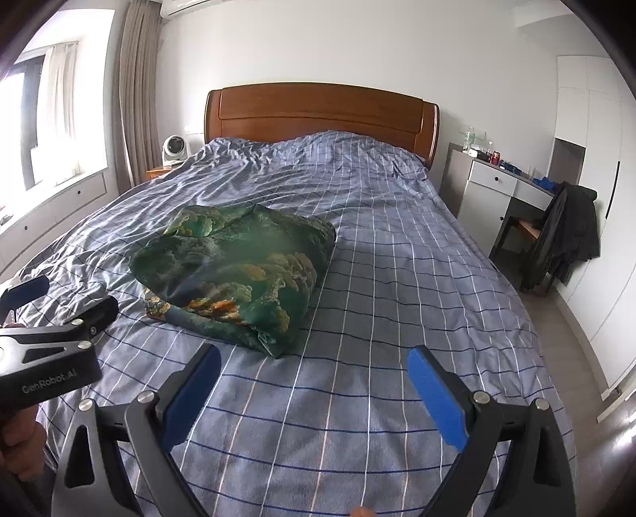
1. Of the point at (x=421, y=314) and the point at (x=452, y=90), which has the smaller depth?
point at (x=421, y=314)
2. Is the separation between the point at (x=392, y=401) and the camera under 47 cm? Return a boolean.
true
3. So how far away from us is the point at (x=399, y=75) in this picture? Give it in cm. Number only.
130.4
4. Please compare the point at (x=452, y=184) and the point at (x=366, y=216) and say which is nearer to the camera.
point at (x=366, y=216)
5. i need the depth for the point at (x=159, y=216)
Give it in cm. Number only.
66.8
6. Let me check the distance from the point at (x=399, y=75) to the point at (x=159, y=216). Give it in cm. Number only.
188.2
